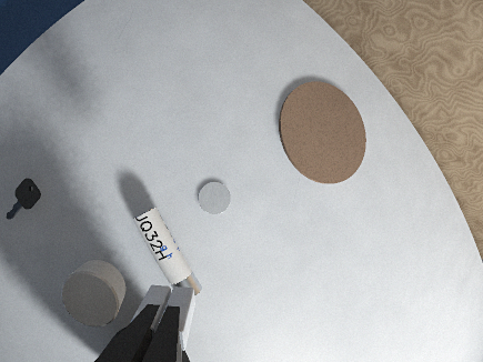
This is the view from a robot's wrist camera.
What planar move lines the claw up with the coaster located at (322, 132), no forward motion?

0.105 m to the right; 0.079 m up

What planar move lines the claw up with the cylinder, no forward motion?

0.056 m to the left; 0.020 m down

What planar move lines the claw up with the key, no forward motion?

0.125 m to the left; 0.033 m up

